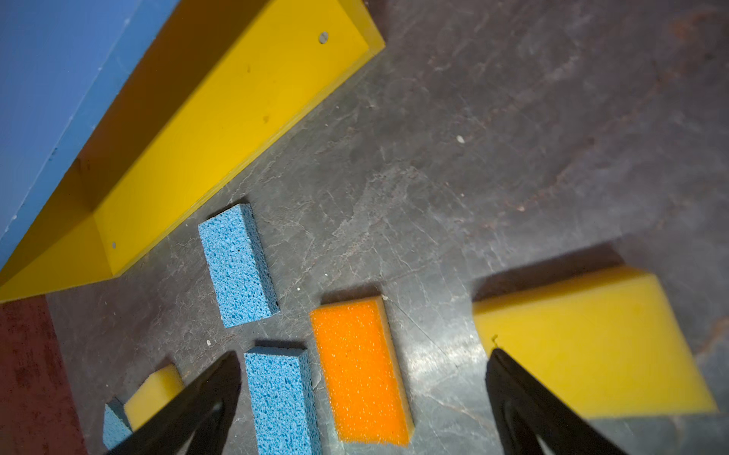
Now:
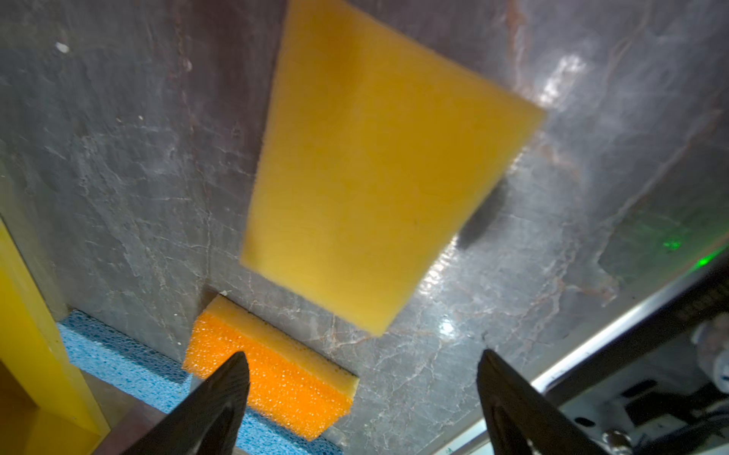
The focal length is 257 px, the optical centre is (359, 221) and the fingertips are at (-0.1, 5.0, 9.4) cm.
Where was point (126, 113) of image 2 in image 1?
[456, 186]
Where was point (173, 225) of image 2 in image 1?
[405, 242]
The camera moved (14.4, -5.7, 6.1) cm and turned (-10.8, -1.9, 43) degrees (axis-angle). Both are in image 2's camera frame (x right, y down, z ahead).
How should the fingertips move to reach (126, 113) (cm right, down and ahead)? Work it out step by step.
Same point in image 1: (456, 186)
Lens distortion: small
With the camera's turn undone = (456, 186) rotated by (10.8, 1.9, -43) degrees = (400, 72)
Shift in x = 400 - 126 = 274 px
Pixels from centre = 400 - 359 = 41 px
Depth = (focal length * move right - pixels from centre * move ahead) / shift = (257 * 14.4 - 41 * 6.1) / 274 = (3700.8 - 250.1) / 274 = 3450.7 / 274 = 12.6 cm
Right of the camera ~ -11.5 cm
Down from the camera ~ -5.0 cm
Offset = (right, down, depth) - fingertips = (-11.5, -5.0, 12.6) - (-0.1, 5.0, 9.4) = (-11.4, -10.0, 3.2) cm
Would closing now pinch that exact spot? no
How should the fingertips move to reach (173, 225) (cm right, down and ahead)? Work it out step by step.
Same point in image 1: (405, 242)
Lens distortion: small
With the camera's turn undone = (405, 242) rotated by (10.8, 1.9, -43) degrees = (398, 157)
Shift in x = 398 - 173 = 225 px
Pixels from centre = 398 - 359 = 39 px
Depth = (focal length * move right - pixels from centre * move ahead) / shift = (257 * 14.4 - 39 * 6.1) / 225 = (3700.8 - 237.9) / 225 = 3462.9 / 225 = 15.4 cm
Right of the camera = (x - centre x) * depth / focal length = (173 - 359) * 15.4 / 257 = -11.1 cm
Down from the camera = (y - centre y) * depth / focal length = (225 - 221) * 15.4 / 257 = 0.2 cm
Offset = (right, down, depth) - fingertips = (-11.1, 0.2, 15.4) - (-0.1, 5.0, 9.4) = (-11.0, -4.8, 6.0) cm
Would closing now pinch that exact spot? no
